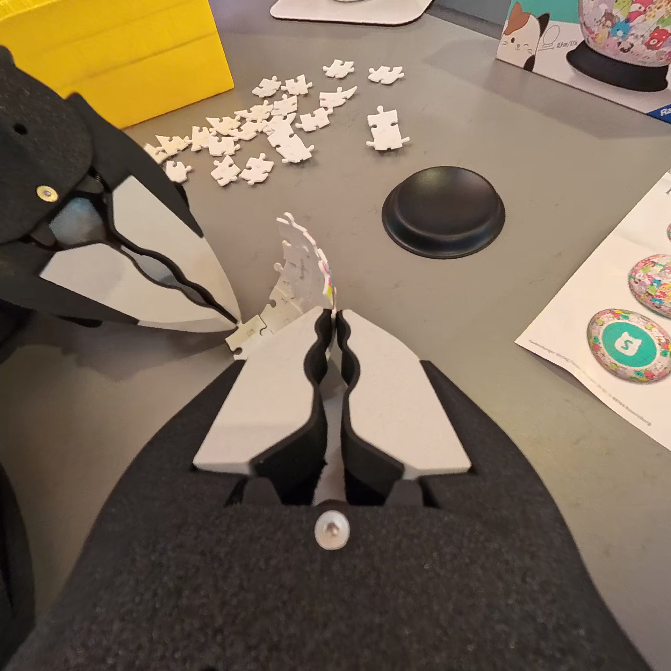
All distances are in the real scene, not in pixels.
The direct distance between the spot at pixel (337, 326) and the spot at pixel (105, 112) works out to 16.0 in.
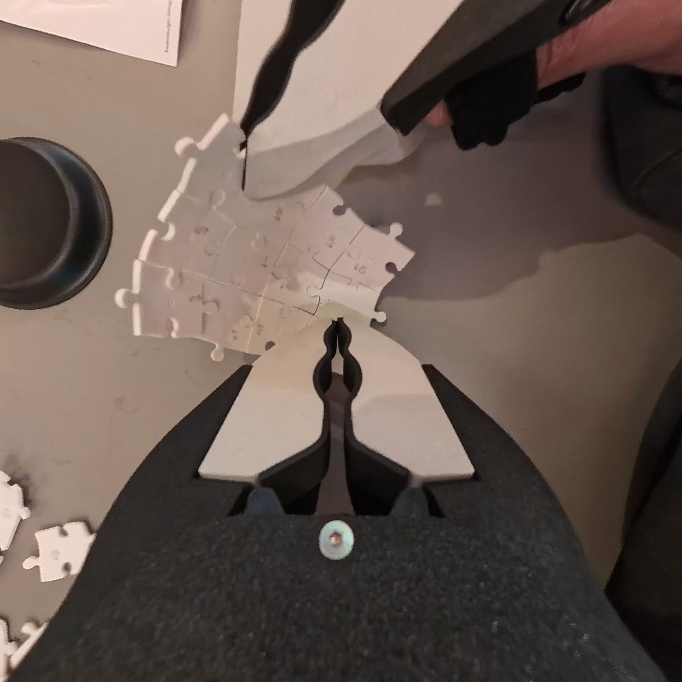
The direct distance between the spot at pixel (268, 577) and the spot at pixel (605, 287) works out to 7.6 in.
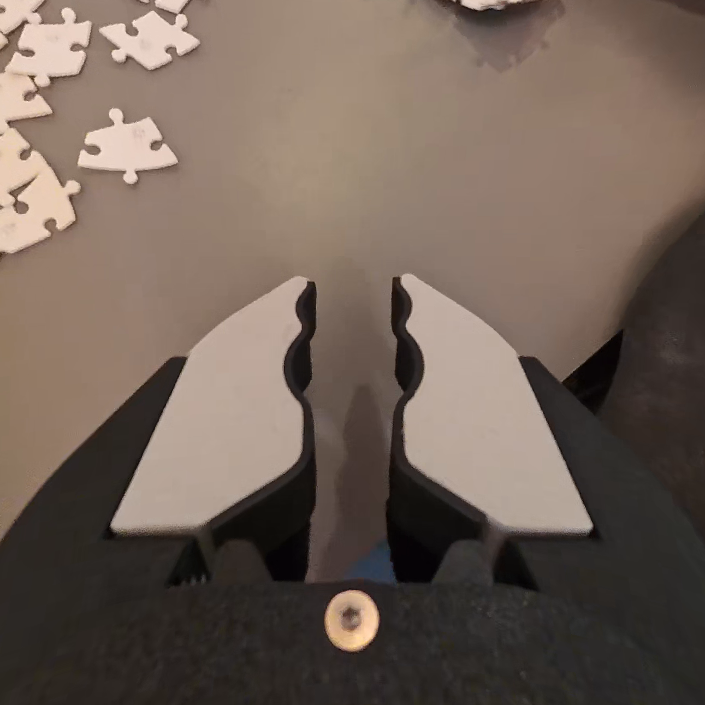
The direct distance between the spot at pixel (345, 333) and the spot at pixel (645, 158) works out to 8.0 in.
